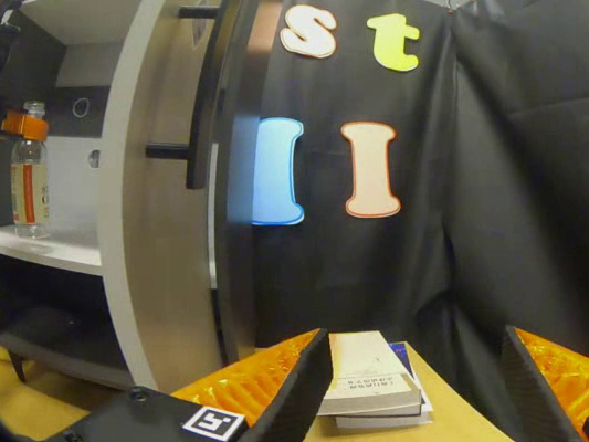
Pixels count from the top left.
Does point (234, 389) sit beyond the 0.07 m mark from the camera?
Yes

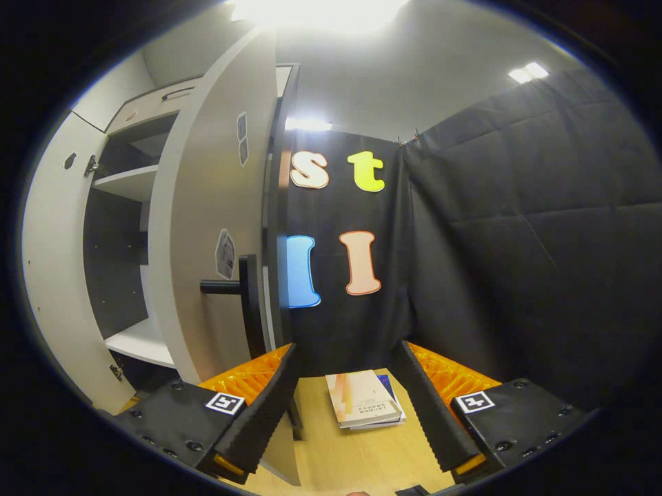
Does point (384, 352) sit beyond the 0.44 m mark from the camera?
Yes

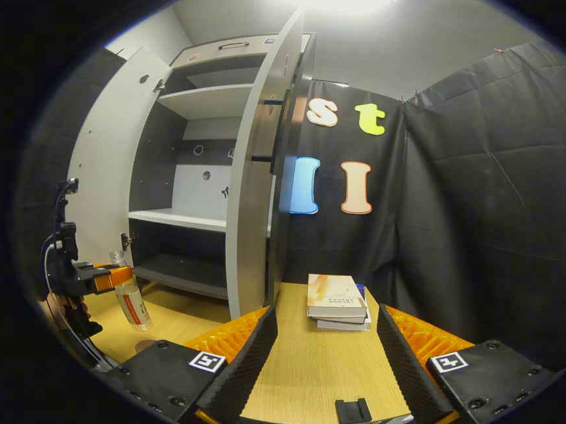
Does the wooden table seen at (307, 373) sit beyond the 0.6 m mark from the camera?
No

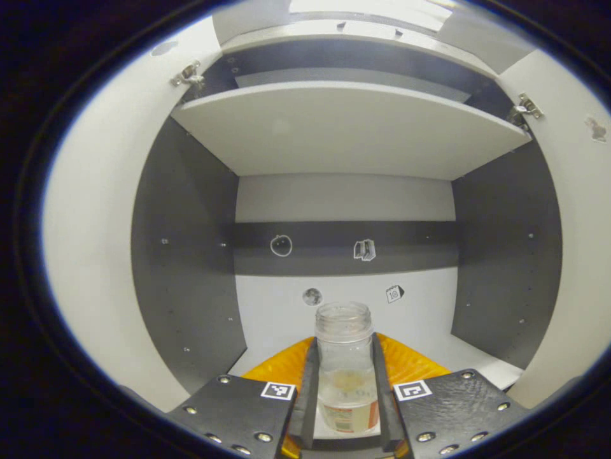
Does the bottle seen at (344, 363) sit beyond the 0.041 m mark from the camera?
Yes

